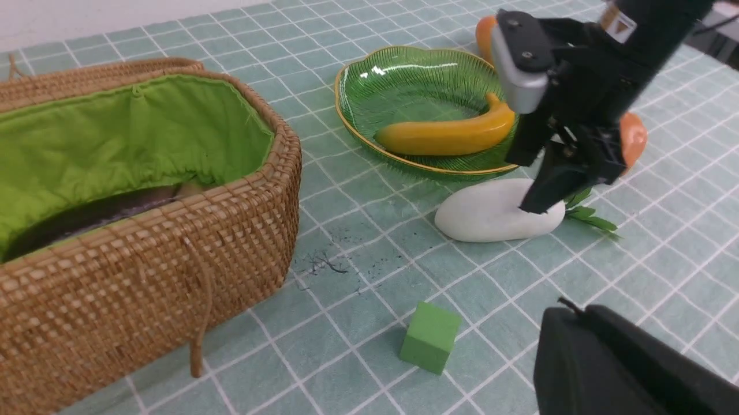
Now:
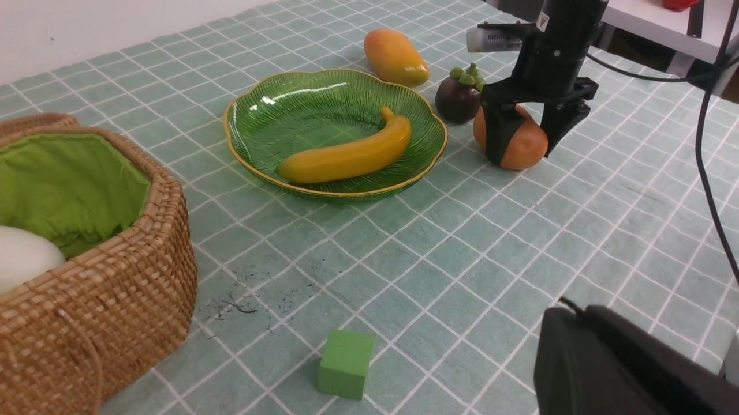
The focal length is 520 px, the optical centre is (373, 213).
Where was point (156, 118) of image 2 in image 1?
[270, 77]
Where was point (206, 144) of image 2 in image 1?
[314, 108]
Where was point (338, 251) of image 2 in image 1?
[429, 227]
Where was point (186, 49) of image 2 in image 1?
[303, 15]
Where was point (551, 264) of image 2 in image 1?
[647, 277]
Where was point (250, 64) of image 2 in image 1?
[361, 37]
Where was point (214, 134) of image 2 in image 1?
[321, 100]
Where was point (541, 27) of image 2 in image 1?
moved
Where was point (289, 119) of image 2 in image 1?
[395, 91]
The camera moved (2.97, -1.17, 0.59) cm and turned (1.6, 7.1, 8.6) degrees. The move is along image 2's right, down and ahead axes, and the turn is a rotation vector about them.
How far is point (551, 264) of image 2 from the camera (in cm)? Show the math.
Match in image 1: (647, 277)
Lens distortion: small
Corrected for the turn = (647, 277) rotated by (-1.6, -7.1, -8.6) degrees = (577, 253)
Shift in x = 577 - 551 = 26 px
Pixels from centre = 577 - 373 = 204 px
Depth = (focal length * move right - pixels from centre * move ahead) / shift = (520 * 2.97 - 204 * 0.59) / 26 = (1544.4 - 120.36) / 26 = 1424.04 / 26 = 54.8 cm
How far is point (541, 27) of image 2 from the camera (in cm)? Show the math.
Match in image 1: it moved, so can't triangulate
Estimated depth ≈ 51.3 cm
